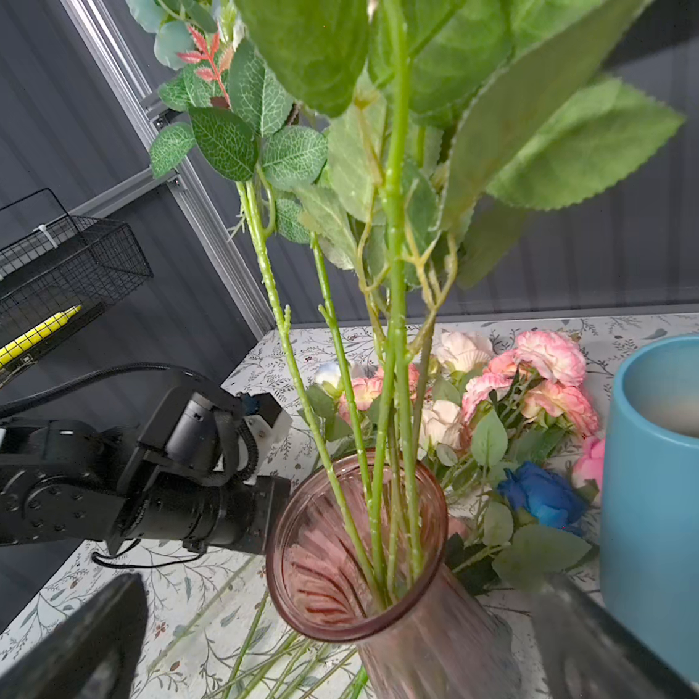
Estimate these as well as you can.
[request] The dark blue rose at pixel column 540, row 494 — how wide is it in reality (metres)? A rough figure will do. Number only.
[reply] 0.04
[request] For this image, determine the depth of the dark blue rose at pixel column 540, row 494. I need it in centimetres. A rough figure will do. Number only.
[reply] 35
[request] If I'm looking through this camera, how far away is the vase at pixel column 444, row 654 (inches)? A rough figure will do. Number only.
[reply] 9
